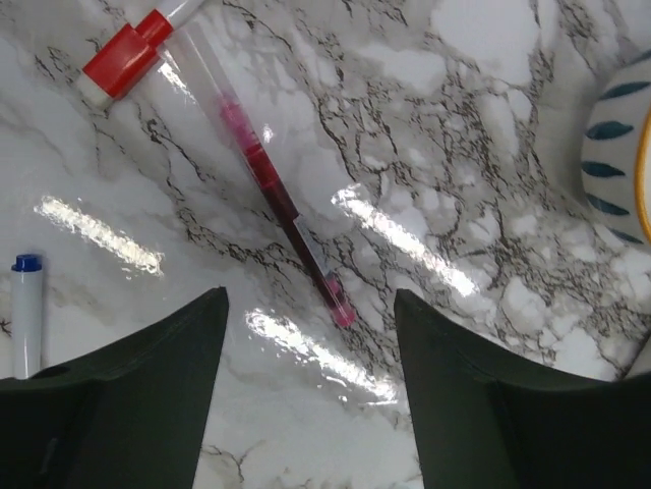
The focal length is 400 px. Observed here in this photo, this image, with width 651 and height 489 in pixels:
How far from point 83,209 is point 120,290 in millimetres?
37

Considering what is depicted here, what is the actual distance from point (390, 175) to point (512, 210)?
0.233ft

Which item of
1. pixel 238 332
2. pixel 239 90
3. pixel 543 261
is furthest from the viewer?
pixel 543 261

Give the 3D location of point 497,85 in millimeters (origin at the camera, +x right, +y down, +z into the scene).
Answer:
(80, -77, 186)

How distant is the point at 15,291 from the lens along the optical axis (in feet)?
0.51

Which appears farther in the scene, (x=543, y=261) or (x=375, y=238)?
(x=543, y=261)

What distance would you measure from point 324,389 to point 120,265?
0.12 metres

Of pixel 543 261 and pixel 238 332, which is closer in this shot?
pixel 238 332

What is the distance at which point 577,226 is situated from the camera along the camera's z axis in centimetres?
21.9

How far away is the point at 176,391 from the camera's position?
10.0 cm

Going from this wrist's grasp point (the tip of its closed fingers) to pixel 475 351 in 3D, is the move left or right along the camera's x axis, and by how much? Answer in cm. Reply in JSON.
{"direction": "right", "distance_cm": 3.9}

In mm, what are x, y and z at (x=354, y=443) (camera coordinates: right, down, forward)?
(15, 108, 221)

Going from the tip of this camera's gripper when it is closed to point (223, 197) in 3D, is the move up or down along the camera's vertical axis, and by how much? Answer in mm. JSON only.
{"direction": "up", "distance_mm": 41}

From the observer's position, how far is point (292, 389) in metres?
0.20

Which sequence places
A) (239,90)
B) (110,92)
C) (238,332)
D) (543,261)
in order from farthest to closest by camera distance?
(543,261), (238,332), (239,90), (110,92)

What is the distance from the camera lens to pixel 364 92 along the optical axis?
0.17 meters

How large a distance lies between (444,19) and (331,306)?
0.14m

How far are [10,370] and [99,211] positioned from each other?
0.258 feet

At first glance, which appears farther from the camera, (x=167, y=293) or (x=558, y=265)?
(x=558, y=265)

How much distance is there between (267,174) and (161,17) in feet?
0.22

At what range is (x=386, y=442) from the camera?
22.6 cm

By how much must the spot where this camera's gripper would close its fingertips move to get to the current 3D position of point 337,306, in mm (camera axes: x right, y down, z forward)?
(11, 8, 40)

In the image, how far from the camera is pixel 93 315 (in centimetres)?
17.1

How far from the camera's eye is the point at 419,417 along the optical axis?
11.2 centimetres

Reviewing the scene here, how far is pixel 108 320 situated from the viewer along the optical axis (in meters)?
0.17

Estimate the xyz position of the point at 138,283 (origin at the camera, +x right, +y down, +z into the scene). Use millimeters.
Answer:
(-82, 15, 172)

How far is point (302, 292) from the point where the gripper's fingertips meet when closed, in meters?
0.04
